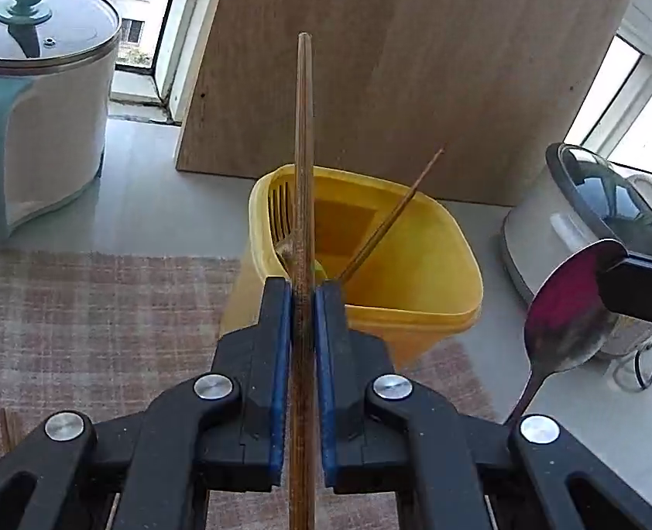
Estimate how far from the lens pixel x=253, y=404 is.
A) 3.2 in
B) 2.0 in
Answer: A)
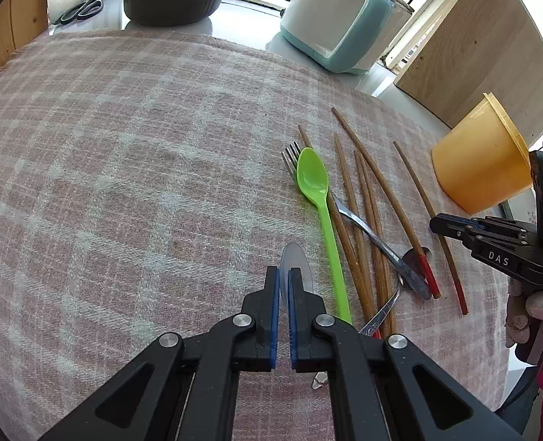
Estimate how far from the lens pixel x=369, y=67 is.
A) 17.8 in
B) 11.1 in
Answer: B)
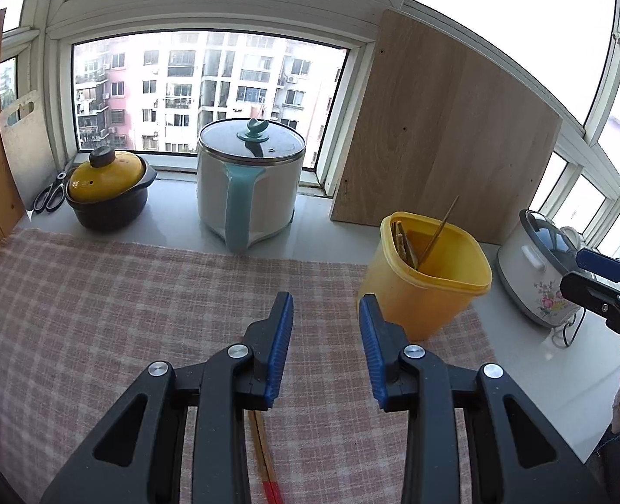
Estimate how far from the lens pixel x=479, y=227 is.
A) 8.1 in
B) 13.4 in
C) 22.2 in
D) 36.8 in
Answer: C)
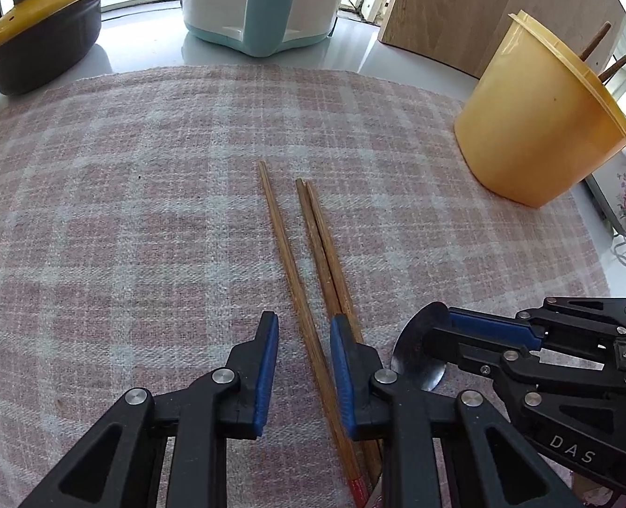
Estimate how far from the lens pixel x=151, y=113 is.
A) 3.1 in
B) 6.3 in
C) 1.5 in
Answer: B)
